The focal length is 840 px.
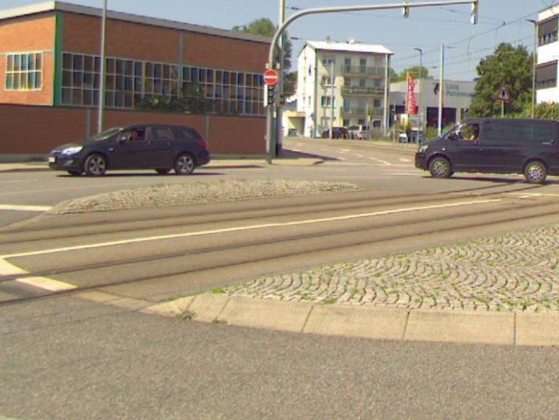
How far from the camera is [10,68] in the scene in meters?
42.2

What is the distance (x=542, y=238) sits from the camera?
9658 mm

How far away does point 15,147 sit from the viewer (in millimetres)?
30527

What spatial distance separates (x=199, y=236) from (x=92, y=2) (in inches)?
992

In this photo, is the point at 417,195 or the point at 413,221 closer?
the point at 413,221

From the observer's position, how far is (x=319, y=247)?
1042 centimetres

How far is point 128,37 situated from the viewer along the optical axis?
117 feet

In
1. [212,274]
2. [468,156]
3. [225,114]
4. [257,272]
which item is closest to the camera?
[257,272]

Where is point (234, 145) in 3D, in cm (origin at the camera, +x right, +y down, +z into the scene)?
(-189, -280, 3822)

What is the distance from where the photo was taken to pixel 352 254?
9783mm

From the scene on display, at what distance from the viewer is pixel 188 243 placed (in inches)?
426

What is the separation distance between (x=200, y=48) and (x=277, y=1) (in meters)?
6.38

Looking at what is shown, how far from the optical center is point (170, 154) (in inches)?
1013

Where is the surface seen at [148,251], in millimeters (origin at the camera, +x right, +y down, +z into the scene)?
(-1474, 441, 10168)

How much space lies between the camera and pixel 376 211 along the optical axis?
1465cm

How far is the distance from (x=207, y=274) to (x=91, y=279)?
107cm

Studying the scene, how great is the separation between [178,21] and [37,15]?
619 centimetres

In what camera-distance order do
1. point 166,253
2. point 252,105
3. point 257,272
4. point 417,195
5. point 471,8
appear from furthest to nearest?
point 252,105, point 471,8, point 417,195, point 166,253, point 257,272

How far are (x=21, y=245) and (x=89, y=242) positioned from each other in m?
0.74

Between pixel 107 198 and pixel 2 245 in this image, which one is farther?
pixel 107 198

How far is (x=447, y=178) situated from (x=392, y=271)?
637 inches

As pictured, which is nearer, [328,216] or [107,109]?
[328,216]

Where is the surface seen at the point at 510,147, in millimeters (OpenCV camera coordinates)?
(7146, -1831, 25211)
